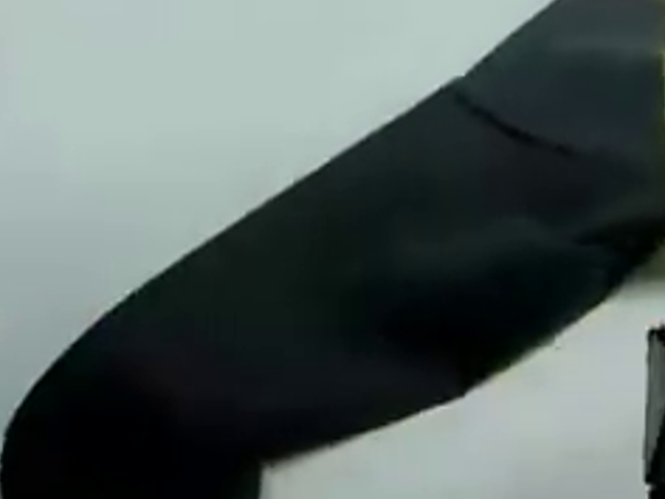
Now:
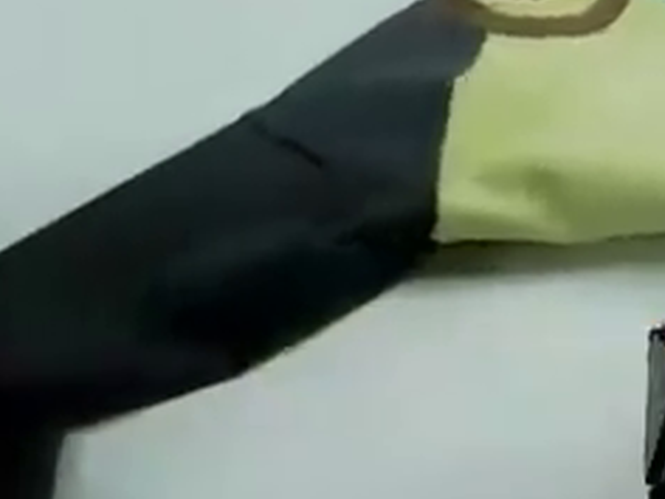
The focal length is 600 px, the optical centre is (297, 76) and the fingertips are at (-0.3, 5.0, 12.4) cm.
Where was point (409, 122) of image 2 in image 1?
[621, 105]
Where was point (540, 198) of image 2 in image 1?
out of view
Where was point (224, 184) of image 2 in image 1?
[436, 166]
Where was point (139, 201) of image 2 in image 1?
[346, 183]
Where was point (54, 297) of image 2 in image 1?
[251, 304]
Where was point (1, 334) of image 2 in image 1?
[190, 354]
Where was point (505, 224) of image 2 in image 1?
out of view
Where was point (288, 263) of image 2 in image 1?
[517, 261]
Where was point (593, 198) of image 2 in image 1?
out of view
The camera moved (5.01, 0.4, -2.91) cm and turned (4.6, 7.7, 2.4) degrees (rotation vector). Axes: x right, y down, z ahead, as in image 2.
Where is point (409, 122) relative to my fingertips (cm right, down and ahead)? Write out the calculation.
In image 1: (621, 105)
Lens distortion: too large to triangulate
Depth: about 24.8 cm
Right of the camera = (x - centre x) * depth / focal length = (409 - 297) * 24.8 / 600 = 4.6 cm
Down from the camera = (y - centre y) * depth / focal length = (122 - 76) * 24.8 / 600 = 1.9 cm
From the fingertips = (right, down, depth) - fingertips = (4.6, 1.9, 24.8) - (-0.3, 5.0, 12.4) = (4.9, -3.1, 12.4) cm
Would closing now pinch that exact spot? no
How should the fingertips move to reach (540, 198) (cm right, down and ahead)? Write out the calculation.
In image 1: out of view, so can't triangulate
Depth: about 19.5 cm
Right of the camera: about 8.5 cm
Down from the camera: about 4.3 cm
From the fingertips = (right, down, depth) - fingertips = (8.5, 4.3, 19.5) - (-0.3, 5.0, 12.4) = (8.8, -0.7, 7.1) cm
Would closing now pinch that exact spot? no
